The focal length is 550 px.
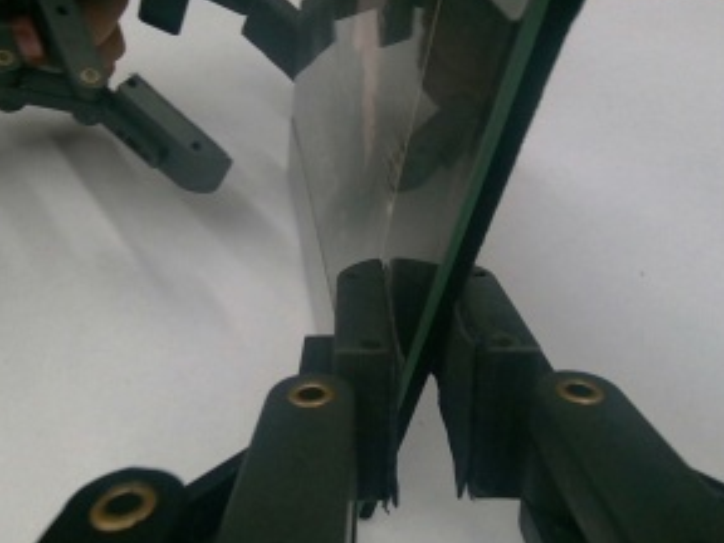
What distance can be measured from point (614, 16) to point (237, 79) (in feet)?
0.786

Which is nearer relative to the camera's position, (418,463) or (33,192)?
(418,463)

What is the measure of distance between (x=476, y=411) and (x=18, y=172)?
0.264m

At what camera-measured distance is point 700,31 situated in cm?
32.2

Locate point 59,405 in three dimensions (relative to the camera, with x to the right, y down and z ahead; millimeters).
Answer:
(-96, 43, 173)

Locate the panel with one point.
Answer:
(411, 116)

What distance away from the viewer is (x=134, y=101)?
180mm

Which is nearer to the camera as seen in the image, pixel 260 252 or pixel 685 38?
pixel 260 252

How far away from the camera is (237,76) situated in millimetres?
312

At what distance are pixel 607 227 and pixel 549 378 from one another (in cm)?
16.3

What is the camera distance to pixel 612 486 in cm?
5.4

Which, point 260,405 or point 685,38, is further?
point 685,38

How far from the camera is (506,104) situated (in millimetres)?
61

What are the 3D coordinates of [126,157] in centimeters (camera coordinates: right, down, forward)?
(-11.4, -5.5, 26.4)

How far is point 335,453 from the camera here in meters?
0.059

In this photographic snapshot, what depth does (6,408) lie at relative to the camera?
17.3 centimetres

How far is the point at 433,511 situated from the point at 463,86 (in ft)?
0.383

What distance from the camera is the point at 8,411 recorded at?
0.567ft
